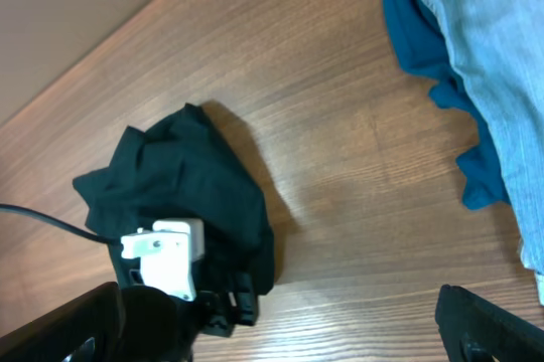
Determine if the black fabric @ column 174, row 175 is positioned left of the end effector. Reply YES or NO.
YES.

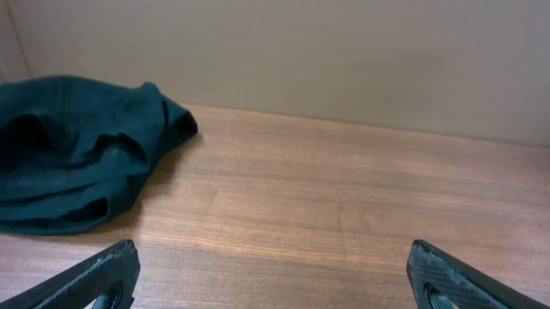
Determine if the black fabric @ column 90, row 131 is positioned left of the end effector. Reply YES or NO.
YES.

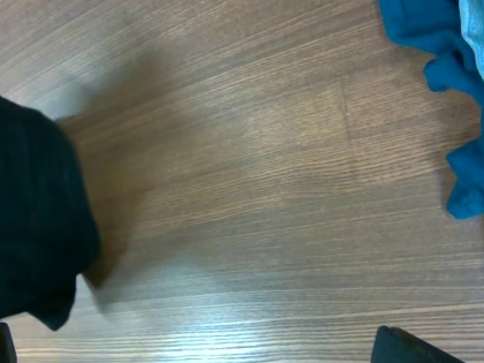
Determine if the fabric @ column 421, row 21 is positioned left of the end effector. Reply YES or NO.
NO.

